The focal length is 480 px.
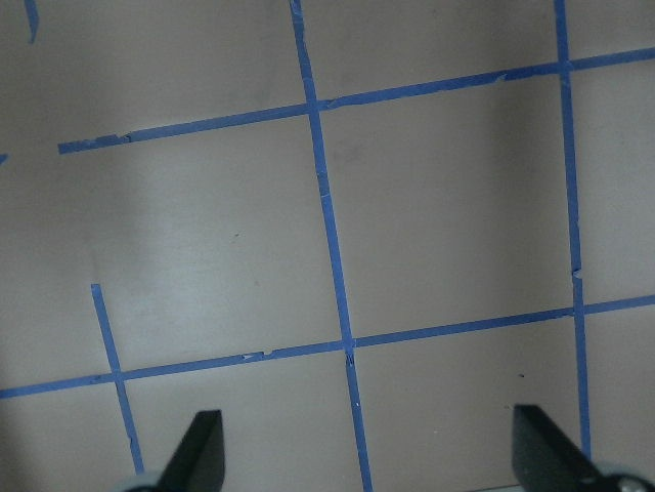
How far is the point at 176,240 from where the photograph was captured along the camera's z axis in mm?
476

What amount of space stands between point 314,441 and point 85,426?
0.817 ft

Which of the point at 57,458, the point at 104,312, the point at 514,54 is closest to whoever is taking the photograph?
the point at 514,54

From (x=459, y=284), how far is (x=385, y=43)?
0.797 ft

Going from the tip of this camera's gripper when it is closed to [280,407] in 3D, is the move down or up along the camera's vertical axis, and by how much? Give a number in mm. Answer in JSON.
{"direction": "down", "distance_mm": 114}

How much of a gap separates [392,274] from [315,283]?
0.078m

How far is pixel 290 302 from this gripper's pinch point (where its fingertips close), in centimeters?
33.1

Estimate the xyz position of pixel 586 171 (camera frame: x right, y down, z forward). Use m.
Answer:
(0.248, -0.072, 0.459)

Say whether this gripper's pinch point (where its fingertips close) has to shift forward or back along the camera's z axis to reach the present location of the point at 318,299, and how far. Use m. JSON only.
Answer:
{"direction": "forward", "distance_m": 0.326}

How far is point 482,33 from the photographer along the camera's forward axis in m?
0.437

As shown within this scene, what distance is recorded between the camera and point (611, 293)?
0.481 metres

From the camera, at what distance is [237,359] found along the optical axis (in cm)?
49.9

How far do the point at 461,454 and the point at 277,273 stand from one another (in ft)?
0.922

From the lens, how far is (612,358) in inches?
19.45

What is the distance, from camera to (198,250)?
0.478 m

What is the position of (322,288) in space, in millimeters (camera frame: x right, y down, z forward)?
(-7, 43, 484)

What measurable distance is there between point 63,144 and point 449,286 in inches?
15.91

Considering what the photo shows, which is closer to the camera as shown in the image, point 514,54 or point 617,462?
point 514,54

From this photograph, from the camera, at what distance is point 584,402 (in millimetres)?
504

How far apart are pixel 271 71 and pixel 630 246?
39.1 centimetres

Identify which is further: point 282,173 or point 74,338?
point 74,338

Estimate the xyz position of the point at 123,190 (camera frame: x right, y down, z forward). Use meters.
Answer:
(-0.202, -0.055, 0.467)

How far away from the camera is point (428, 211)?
0.468 meters

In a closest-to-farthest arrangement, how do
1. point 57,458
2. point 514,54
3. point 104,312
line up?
point 514,54 < point 104,312 < point 57,458

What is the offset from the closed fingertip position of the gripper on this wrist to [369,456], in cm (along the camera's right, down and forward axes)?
(3.2, 17.2, 35.8)

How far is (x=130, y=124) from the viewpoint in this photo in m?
0.456

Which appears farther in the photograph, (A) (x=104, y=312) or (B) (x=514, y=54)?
(A) (x=104, y=312)
